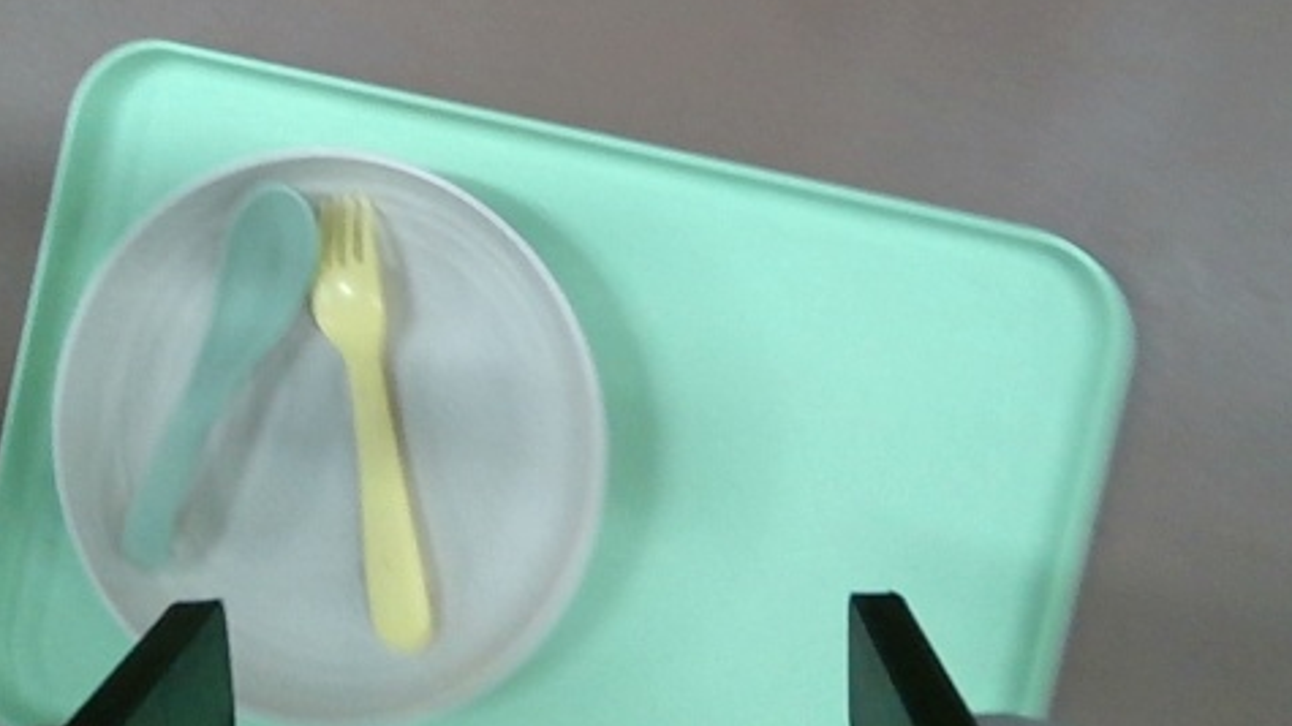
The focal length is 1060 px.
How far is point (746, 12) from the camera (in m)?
0.36
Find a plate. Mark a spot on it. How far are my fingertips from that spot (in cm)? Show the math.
Where the fingertips would meet: at (541, 615), depth ~ 16.4 cm
Plate: at (496, 420), depth ~ 36.7 cm
Forward = object depth - fingertip depth = 36.7 - 16.4 = 20.3 cm
Right of the fingertips ~ -2.9 cm
Down from the fingertips ~ 0.5 cm
Straight-line distance = sqrt(forward**2 + right**2 + down**2) = sqrt(20.3**2 + (-2.9)**2 + 0.5**2) = 20.5 cm
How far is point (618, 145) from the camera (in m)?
0.36
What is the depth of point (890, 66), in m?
0.35
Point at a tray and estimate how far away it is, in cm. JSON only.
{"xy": [822, 392], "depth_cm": 35.1}
